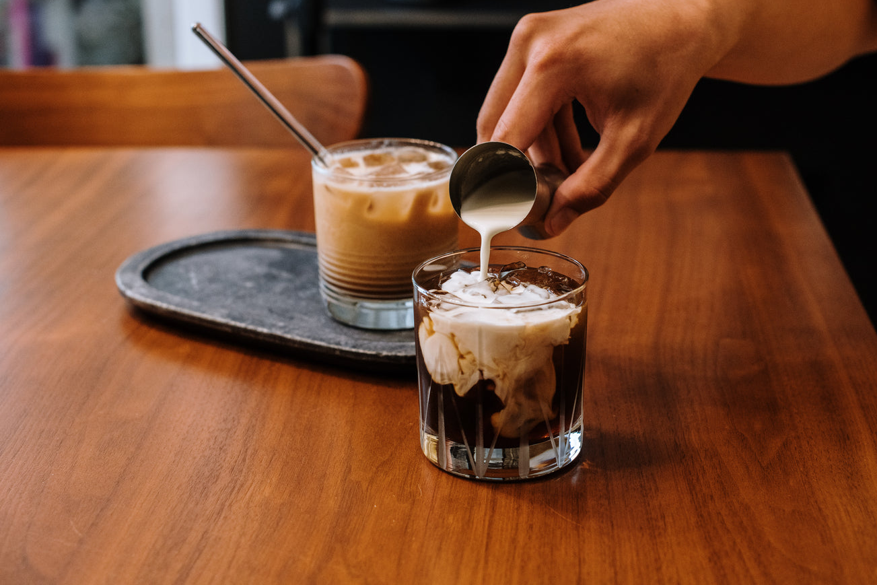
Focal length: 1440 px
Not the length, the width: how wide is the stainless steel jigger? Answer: about 4.6 cm
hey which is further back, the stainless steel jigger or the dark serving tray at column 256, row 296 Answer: the dark serving tray
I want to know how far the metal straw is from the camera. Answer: about 82.9 cm
